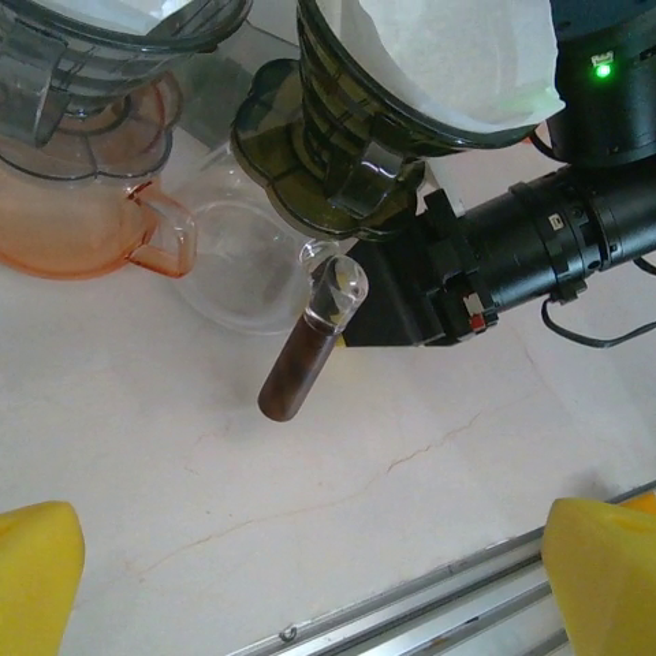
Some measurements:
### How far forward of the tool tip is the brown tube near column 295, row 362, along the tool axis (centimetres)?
15.0

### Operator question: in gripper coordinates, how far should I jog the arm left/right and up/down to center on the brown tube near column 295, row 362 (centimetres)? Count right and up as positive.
-0.6, -5.2

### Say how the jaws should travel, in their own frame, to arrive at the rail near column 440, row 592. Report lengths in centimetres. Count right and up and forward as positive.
7.9, -20.9, 15.0

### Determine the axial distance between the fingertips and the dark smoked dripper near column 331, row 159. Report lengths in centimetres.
13.7

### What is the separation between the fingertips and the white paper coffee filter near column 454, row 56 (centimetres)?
14.2

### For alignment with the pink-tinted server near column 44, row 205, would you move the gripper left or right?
left

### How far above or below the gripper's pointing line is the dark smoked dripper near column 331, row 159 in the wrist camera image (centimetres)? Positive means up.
4.2

